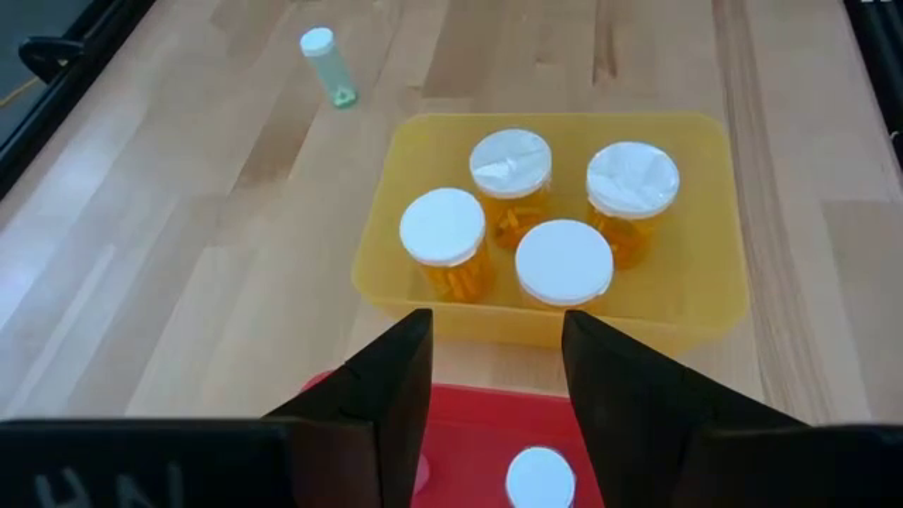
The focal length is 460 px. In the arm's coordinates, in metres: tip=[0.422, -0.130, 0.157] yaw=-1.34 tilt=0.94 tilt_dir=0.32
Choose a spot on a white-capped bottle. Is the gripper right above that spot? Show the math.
White-capped bottle: at (539, 477)
Going straight down, the gripper lands at: (516, 460)
Error right in the image ≈ 0.009 m
Error up in the image ≈ -0.018 m
Image right, in the arm's axes = (cos(yaw), sin(yaw)) = (cos(-1.34), sin(-1.34)) = (0.229, -0.973)
Image up, in the arm's axes = (-sin(yaw), cos(yaw)) = (0.973, 0.229)
Move = error right · image right + error up · image up = 0.009 · (0.229, -0.973) + (-0.018) · (0.973, 0.229) = (-0.015, -0.013) m
New position = tip + move = (0.422, -0.130) + (-0.015, -0.013) = (0.407, -0.143) m
Distance to move = √((-0.015)² + (-0.013)²) = 0.01985 m
Lined up (within 0.02 m)? 0.01985 < 0.02, so yes
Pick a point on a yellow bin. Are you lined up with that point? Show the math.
Yellow bin: at (706, 304)
Going straight down, the gripper lands at: (516, 460)
Error right in the image ≈ 0.106 m
Error up in the image ≈ 0.068 m
Image right, in the arm's axes = (cos(yaw), sin(yaw)) = (cos(-1.34), sin(-1.34)) = (0.229, -0.973)
Image up, in the arm's axes = (-sin(yaw), cos(yaw)) = (0.973, 0.229)
Move = error right · image right + error up · image up = 0.106 · (0.229, -0.973) + 0.068 · (0.973, 0.229) = (0.090, -0.088) m
New position = tip + move = (0.422, -0.130) + (0.090, -0.088) = (0.512, -0.218) m
Distance to move = √(0.090² + (-0.088)²) = 0.126 m
Lined up (within 0.02 m)? 0.126 ≥ 0.02, so no
